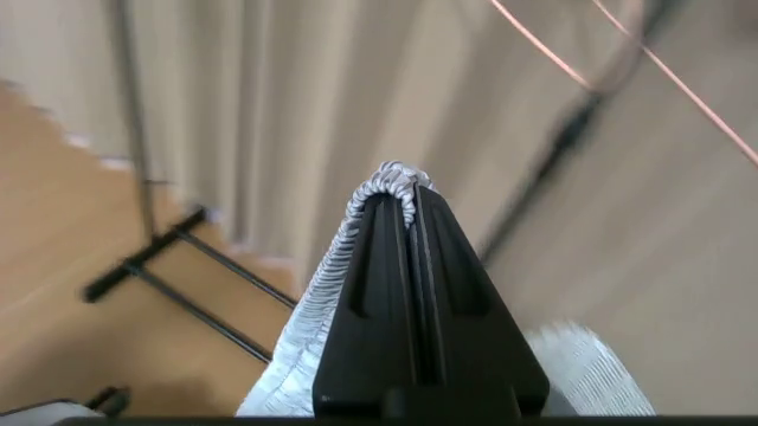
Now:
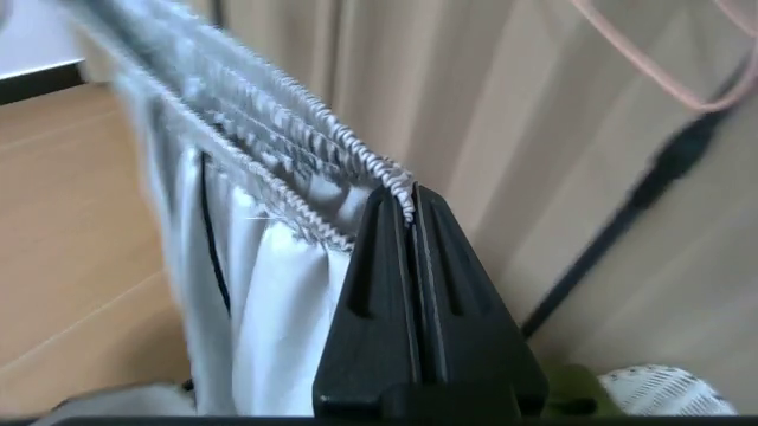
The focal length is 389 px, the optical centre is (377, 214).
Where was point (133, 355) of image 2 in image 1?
[28, 379]
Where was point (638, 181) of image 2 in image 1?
[542, 159]
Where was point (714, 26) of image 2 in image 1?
[595, 20]
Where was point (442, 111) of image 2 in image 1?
[363, 97]
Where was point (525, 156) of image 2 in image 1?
[443, 140]
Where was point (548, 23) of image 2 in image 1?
[459, 11]
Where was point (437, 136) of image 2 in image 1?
[360, 122]
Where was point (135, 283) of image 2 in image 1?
[26, 297]
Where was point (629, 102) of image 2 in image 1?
[531, 87]
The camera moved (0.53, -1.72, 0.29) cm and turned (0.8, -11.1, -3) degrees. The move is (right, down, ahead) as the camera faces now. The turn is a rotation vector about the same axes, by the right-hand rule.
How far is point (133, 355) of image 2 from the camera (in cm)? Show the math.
Same point in image 1: (28, 379)
Lens distortion: small
Corrected for the turn = (28, 379) rotated by (-0.8, 11.1, 3) degrees = (137, 348)
Disparity in y = 348 - 355 = -7 px, too small to triangulate
Estimated depth: about 91.7 cm
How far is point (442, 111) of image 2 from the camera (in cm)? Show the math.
Same point in image 1: (363, 97)
Lens distortion: small
Corrected for the turn = (363, 97) rotated by (-0.8, 11.1, 3) degrees = (445, 103)
Disparity in y = 103 - 111 = -8 px, too small to triangulate
Estimated depth: about 74.7 cm
